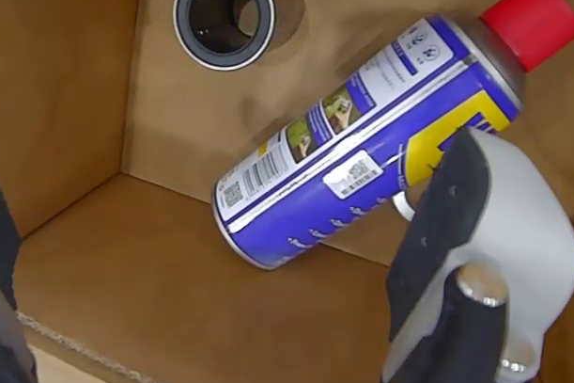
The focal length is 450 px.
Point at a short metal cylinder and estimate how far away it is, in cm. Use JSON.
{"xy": [234, 11], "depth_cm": 25.9}
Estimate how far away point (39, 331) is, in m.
0.214
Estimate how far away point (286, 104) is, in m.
0.287
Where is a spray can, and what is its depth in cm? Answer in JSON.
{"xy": [380, 132], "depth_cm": 20.6}
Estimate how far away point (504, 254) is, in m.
0.073
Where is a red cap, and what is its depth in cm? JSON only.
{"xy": [535, 22], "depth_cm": 18.5}
